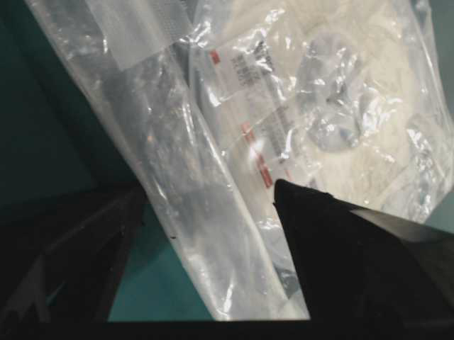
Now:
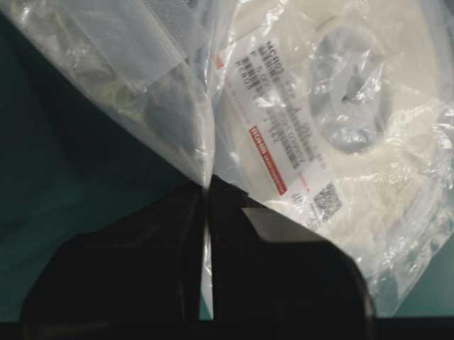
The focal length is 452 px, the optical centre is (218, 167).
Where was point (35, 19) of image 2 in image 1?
out of view
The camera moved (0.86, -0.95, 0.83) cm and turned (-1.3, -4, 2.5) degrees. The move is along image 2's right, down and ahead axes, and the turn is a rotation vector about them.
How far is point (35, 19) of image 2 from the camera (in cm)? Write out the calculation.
In image 1: out of view, so can't triangulate
Depth by eye ≈ 14.8 cm
